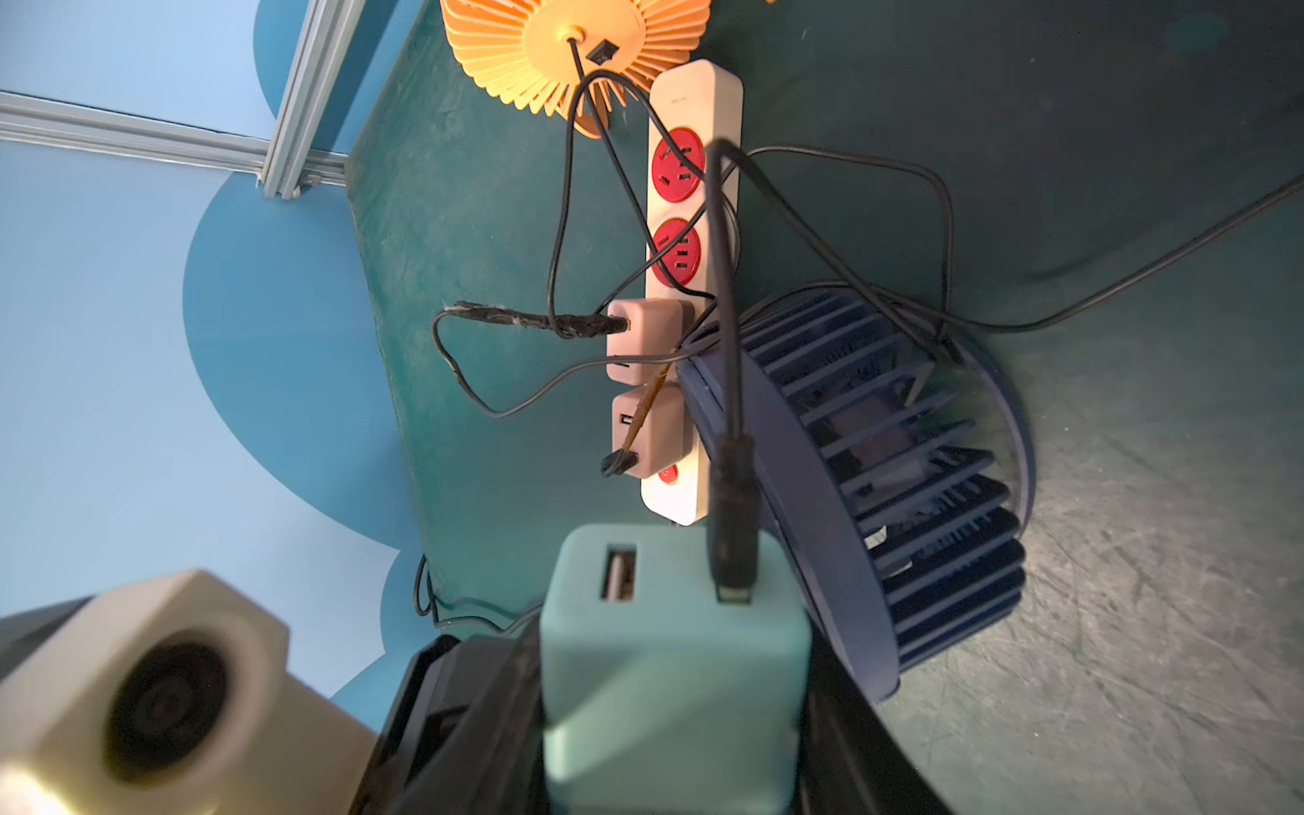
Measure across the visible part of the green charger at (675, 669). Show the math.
Real size ≈ 4.1 cm
Edge pixels: (541, 668), (807, 671)
Apparent size = √((807 − 541)² + (671 − 668)²) = 266 px
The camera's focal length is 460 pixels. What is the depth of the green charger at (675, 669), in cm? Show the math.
Distance from the camera = focal length × real size / apparent size = 460 × 4.1 / 266 = 7.1 cm
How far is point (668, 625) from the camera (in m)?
0.072
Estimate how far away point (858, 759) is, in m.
0.065
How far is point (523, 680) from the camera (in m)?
0.074
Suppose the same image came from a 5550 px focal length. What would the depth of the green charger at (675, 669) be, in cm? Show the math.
Distance from the camera = focal length × real size / apparent size = 5550 × 4.1 / 266 = 85.5 cm
